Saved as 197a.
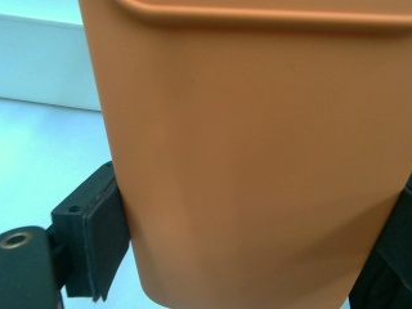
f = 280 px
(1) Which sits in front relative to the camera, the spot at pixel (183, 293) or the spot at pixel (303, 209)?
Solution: That's the spot at pixel (303, 209).
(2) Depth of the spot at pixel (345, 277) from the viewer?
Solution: I'd say 3.3 in.
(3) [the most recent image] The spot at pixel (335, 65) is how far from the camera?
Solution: Approximately 1.9 in.
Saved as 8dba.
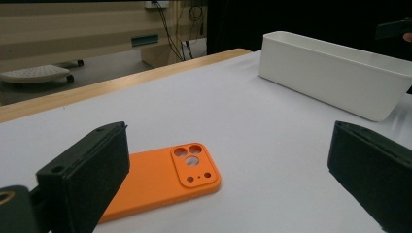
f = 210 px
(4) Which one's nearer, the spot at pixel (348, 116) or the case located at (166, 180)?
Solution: It's the case located at (166, 180).
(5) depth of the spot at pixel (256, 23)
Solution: Roughly 47.7 in.
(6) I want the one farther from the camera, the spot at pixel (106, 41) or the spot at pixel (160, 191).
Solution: I'd go with the spot at pixel (106, 41).
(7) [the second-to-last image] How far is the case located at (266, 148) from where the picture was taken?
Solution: Roughly 2.3 in from the viewpoint.
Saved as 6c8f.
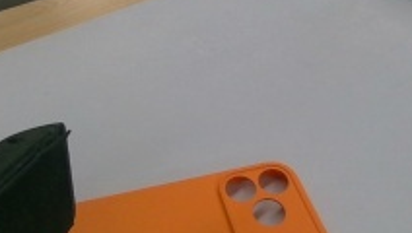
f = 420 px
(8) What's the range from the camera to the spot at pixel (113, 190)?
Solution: 9.6 in from the camera.
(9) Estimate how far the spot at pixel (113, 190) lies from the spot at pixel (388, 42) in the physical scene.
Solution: Just about 10.3 in.
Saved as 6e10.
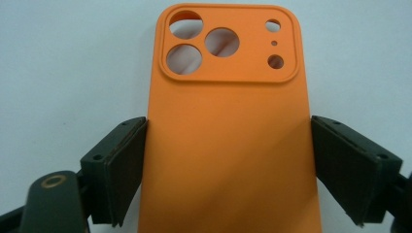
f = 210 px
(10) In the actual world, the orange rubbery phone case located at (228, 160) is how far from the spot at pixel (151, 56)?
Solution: My estimate is 2.9 in.
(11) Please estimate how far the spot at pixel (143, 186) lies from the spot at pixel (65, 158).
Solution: Straight line: 2.0 in.
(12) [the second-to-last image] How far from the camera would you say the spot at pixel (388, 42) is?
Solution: The depth is 14.0 in.
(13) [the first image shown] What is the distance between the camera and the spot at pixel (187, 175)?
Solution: Estimated at 2.5 in.
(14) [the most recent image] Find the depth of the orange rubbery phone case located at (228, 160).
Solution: It's roughly 3.2 in from the lens.
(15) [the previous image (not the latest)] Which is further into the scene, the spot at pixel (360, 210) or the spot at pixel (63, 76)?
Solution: I think the spot at pixel (63, 76).
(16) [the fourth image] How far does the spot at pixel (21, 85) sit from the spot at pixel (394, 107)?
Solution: My estimate is 7.8 in.
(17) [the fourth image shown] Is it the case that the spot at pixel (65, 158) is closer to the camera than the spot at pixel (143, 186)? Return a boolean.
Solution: False
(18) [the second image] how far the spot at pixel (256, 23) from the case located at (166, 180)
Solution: 47.3 in or so.
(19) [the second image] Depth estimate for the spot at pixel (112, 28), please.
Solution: 52.1 in from the camera.
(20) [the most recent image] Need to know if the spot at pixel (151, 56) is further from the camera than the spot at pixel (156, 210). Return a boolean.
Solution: True
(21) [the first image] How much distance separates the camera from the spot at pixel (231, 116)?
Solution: Somewhere near 2.2 in.
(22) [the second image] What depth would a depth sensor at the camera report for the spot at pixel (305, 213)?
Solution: Roughly 8.7 in from the viewpoint.
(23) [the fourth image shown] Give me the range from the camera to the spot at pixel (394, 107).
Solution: Approximately 4.3 in.
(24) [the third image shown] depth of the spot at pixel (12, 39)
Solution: Roughly 14.8 in from the viewpoint.
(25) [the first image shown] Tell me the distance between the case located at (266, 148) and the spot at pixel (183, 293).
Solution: approx 2.4 in
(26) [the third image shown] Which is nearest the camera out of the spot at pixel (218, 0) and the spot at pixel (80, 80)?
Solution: It's the spot at pixel (80, 80).
